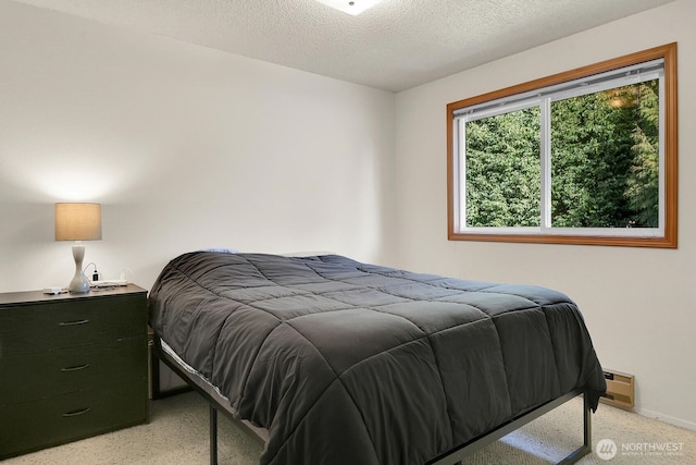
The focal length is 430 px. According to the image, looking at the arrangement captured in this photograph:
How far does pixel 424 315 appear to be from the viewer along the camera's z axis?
164cm

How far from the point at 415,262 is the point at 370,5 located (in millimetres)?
2360

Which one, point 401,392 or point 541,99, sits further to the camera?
point 541,99

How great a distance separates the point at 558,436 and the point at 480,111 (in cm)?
249

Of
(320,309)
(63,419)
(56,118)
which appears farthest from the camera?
(56,118)

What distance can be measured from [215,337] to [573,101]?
2849mm

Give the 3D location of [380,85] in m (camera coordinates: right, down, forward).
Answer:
(0.30, -1.39, 4.10)

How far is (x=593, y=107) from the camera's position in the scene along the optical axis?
298 cm

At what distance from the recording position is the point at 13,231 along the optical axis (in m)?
2.50

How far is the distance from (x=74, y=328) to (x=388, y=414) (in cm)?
183

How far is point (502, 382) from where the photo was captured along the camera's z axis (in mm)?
1662

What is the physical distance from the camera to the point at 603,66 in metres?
2.82

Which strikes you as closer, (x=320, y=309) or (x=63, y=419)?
(x=320, y=309)

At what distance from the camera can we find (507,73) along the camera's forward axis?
3.37 metres

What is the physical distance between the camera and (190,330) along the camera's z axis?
2.06 m

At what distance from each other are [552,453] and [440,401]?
110cm

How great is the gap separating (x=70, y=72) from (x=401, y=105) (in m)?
2.78

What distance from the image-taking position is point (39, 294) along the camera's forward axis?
2.36 meters

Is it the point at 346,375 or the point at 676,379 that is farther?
the point at 676,379

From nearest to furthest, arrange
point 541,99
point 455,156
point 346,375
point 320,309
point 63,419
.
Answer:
point 346,375, point 320,309, point 63,419, point 541,99, point 455,156

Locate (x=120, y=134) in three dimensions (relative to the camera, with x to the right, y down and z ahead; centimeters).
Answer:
(-150, -64, 284)

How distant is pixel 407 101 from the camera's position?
4.23 m

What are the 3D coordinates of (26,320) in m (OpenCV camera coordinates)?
(-1.59, 0.43, 2.14)
